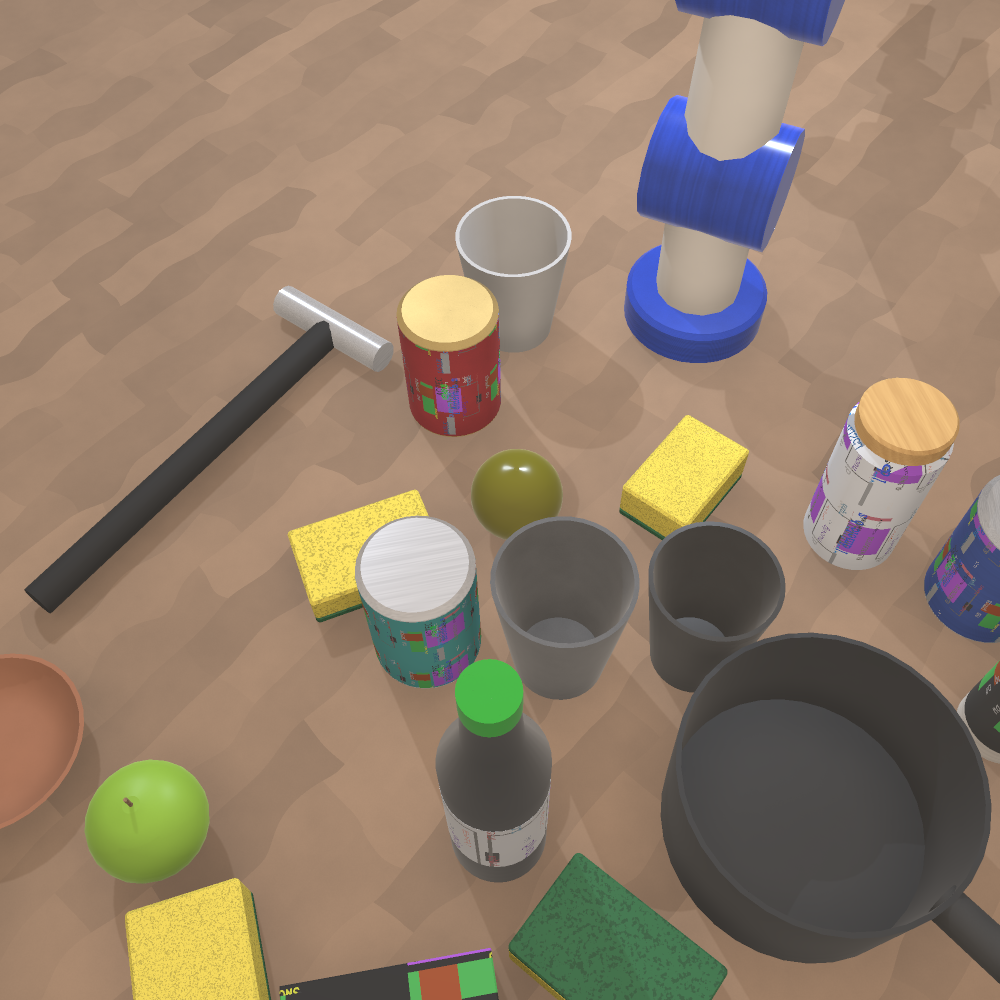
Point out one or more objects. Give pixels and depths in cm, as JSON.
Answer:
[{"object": "hammer", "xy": [213, 439], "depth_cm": 78.3}, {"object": "ball", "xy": [515, 491], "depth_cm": 70.5}]

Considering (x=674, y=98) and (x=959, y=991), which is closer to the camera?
(x=959, y=991)

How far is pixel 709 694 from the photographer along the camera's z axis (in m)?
0.622

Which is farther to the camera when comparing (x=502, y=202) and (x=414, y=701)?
(x=502, y=202)

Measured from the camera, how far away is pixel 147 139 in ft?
3.328

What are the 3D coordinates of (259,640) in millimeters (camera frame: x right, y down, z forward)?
(-168, 98, 716)

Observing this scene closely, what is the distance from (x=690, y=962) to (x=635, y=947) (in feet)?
0.102

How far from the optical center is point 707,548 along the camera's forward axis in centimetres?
65.4

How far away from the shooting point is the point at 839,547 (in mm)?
716

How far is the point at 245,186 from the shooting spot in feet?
3.196

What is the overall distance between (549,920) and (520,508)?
10.43 inches

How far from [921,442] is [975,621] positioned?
147 mm

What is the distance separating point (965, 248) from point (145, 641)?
0.764 metres

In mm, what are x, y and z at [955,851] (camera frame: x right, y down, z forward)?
(257, 198, 576)

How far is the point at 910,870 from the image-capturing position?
0.621 m

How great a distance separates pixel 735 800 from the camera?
0.646 meters

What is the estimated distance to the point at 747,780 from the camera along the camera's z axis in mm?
653

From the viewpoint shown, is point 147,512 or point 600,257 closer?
point 147,512
